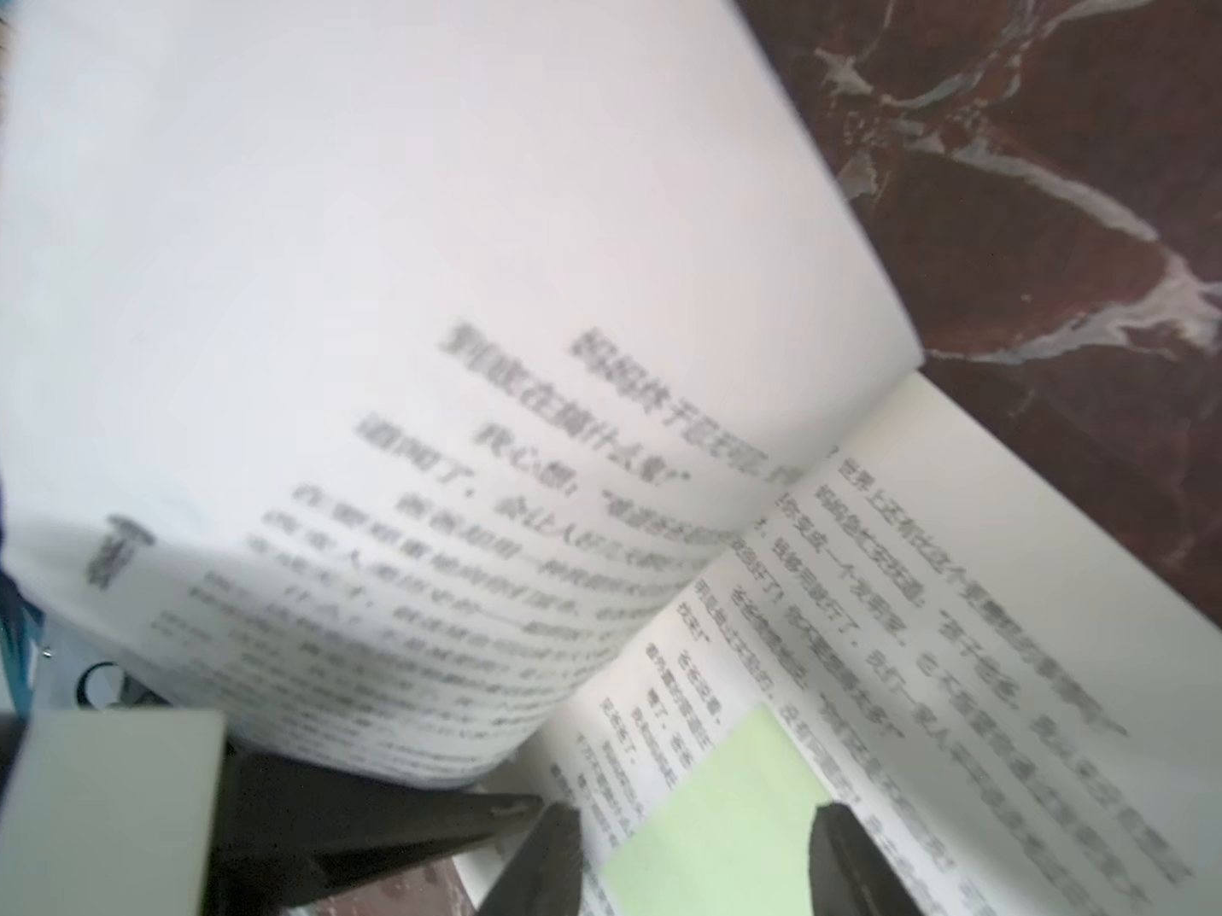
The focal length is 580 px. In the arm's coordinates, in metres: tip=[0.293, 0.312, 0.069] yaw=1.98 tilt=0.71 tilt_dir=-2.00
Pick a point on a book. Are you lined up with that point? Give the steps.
Book: at (412, 293)
Going straight down, the gripper lands at: (791, 745)
Gap right in the image ≈ -0.005 m
Gap up in the image ≈ 0.067 m
Image right, in the arm's axes = (cos(yaw), sin(yaw)) = (cos(1.98), sin(1.98)) = (-0.398, 0.917)
Image up, in the arm's axes = (-sin(yaw), cos(yaw)) = (-0.917, -0.398)
Move = gap right × image right + gap up × image up = -0.005 × (-0.398, 0.917) + 0.067 × (-0.917, -0.398) = (-0.059, -0.031) m
New position = tip + move = (0.293, 0.312) + (-0.059, -0.031) = (0.234, 0.281) m
Distance to move = √((-0.059)² + (-0.031)²) = 0.067 m
Lined up (within 0.02 m)? 0.067 ≥ 0.02, so no
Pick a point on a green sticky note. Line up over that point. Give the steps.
Green sticky note: at (709, 877)
Going straight down, the gripper lands at: (791, 745)
Gap right in the image ≈ -0.021 m
Gap up in the image ≈ -0.034 m
Image right, in the arm's axes = (cos(yaw), sin(yaw)) = (cos(1.98), sin(1.98)) = (-0.398, 0.917)
Image up, in the arm's axes = (-sin(yaw), cos(yaw)) = (-0.917, -0.398)
Move = gap right × image right + gap up × image up = -0.021 × (-0.398, 0.917) + (-0.034) × (-0.917, -0.398) = (0.040, -0.006) m
New position = tip + move = (0.293, 0.312) + (0.040, -0.006) = (0.333, 0.306) m
Distance to move = √(0.040² + (-0.006)²) = 0.040 m
Lined up before the move (within 0.02 m)? 0.040 ≥ 0.02, so no
